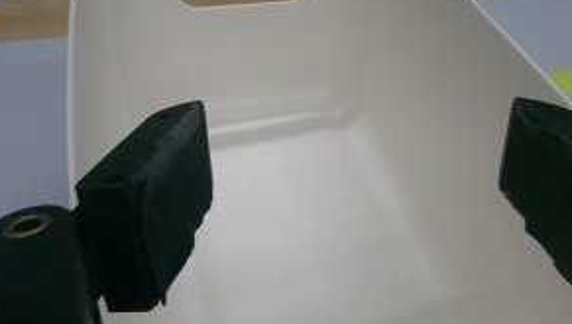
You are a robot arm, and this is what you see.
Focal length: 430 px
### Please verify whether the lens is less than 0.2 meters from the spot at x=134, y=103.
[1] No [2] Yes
1

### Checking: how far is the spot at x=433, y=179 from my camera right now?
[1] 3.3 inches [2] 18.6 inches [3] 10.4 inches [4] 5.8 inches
3

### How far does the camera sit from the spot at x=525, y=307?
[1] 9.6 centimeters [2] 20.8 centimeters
2

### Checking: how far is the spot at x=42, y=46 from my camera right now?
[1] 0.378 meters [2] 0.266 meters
1

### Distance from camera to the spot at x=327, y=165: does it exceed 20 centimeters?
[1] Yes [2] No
1

